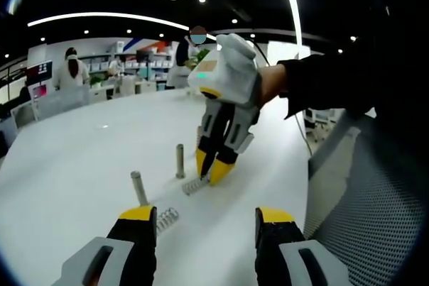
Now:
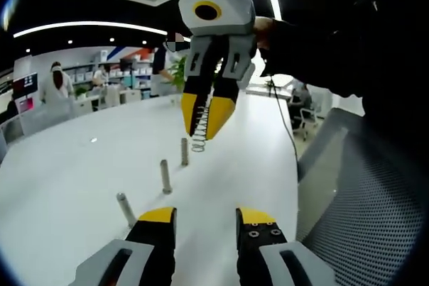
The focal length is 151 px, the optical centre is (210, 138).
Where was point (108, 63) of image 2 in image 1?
[124, 54]
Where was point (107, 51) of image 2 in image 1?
[124, 42]
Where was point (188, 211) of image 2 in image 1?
[201, 198]
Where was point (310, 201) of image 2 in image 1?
[319, 199]
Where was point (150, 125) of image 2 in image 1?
[166, 114]
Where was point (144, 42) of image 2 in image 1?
[161, 35]
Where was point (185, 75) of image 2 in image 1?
moved
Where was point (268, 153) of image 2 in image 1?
[281, 149]
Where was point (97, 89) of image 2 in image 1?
[112, 78]
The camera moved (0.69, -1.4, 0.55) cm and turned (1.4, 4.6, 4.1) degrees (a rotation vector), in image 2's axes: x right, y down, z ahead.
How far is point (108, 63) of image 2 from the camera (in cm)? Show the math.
In image 1: (124, 54)
Lens distortion: too large to triangulate
Depth ≈ 318.2 cm
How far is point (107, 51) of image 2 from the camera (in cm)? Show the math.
In image 1: (124, 42)
Lens distortion: too large to triangulate
Depth ≈ 318.2 cm
